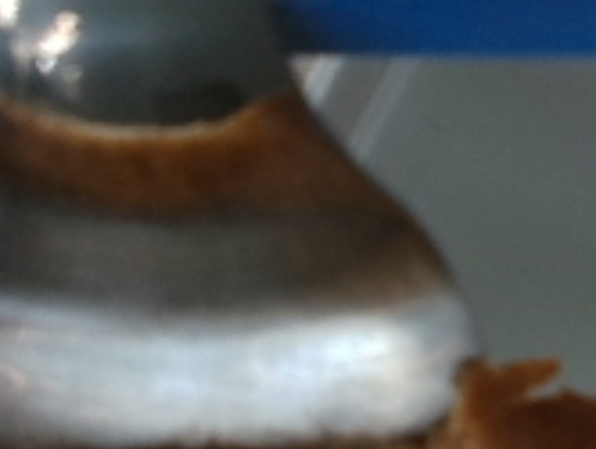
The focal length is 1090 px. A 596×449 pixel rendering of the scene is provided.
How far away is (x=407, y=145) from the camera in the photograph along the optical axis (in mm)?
162

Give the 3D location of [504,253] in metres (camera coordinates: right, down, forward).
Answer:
(0.032, 0.004, 0.170)

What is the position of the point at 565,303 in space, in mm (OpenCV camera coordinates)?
(43, 13, 174)

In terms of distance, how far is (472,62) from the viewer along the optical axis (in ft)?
0.525

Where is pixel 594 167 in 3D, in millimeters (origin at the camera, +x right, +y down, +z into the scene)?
(46, -9, 168)

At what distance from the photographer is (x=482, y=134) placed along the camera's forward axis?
16.4cm

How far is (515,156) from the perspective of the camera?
16.6 cm

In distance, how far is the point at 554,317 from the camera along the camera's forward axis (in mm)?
175

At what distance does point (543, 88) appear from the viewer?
0.163m

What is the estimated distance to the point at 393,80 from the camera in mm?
159

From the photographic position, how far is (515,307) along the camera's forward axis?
173 millimetres

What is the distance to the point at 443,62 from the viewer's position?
6.30 inches
